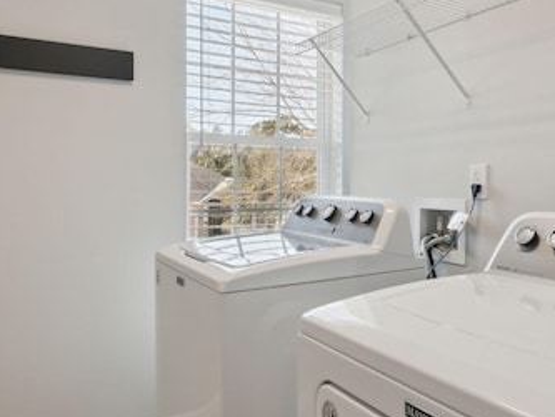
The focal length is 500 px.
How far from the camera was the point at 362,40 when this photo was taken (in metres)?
2.11

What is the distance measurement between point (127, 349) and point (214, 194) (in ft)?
2.62

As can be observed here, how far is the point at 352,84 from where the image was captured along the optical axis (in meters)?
2.33

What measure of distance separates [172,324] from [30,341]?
90cm

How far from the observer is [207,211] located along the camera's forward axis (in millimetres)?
2488

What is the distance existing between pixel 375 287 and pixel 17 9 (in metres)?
1.80

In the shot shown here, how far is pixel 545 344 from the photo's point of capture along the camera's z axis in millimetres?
683

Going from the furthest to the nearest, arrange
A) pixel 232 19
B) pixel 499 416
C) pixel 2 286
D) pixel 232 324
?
pixel 232 19 → pixel 2 286 → pixel 232 324 → pixel 499 416

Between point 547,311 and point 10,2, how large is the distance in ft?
7.24

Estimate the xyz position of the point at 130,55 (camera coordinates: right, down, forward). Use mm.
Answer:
(-636, -676, 2267)

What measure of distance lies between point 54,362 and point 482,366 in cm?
203

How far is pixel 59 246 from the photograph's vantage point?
7.22ft

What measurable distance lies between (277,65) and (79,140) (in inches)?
41.1

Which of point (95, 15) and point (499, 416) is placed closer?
point (499, 416)

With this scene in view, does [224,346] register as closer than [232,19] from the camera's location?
Yes

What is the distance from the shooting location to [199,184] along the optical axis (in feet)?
8.11

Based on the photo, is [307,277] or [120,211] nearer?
[307,277]

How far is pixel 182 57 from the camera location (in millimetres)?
2379

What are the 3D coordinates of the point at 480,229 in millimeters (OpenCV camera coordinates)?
(675, 68, 1590)

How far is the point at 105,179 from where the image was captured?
2.26 metres

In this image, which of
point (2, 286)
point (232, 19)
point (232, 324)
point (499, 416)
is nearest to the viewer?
point (499, 416)

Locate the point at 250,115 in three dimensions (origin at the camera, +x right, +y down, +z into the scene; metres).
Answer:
(-0.13, -0.48, 2.57)

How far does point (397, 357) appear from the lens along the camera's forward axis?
2.23ft
